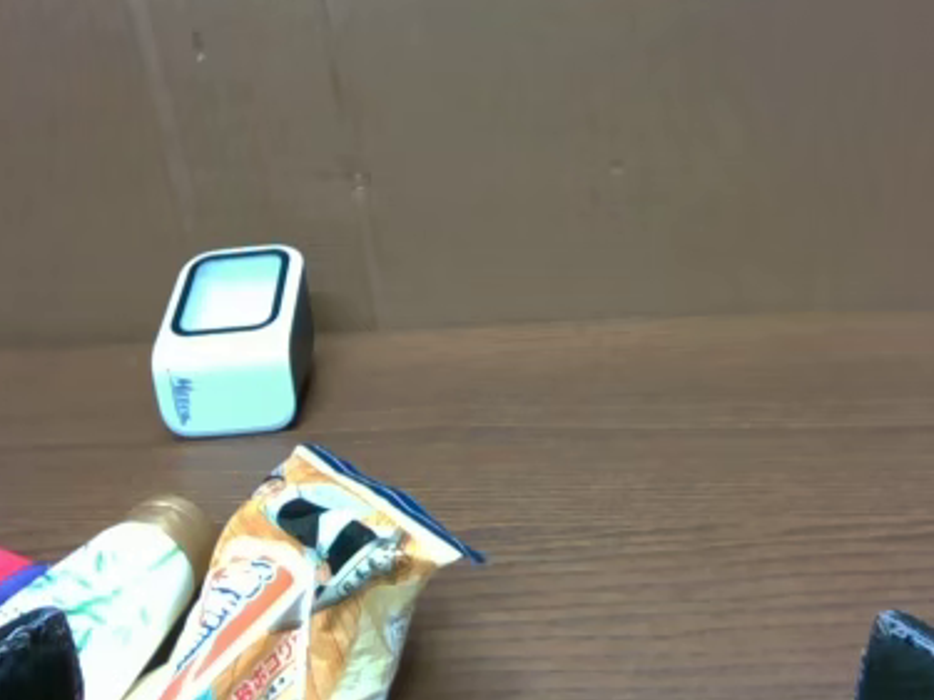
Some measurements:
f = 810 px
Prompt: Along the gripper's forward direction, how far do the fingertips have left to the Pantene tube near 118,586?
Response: 19.3 cm

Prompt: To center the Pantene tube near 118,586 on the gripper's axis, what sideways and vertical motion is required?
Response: left by 14.5 cm; down by 15.5 cm

